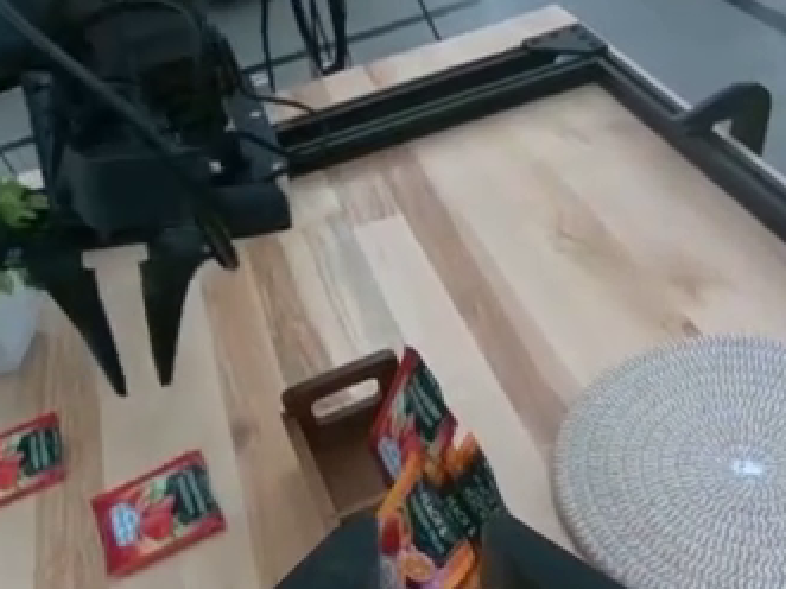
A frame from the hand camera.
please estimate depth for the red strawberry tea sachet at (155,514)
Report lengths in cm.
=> approx. 47.4 cm
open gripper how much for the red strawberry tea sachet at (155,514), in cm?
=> approx. 7.1 cm
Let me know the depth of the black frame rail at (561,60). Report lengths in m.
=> approx. 0.719 m
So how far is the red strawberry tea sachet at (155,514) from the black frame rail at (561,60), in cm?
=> approx. 55.8 cm
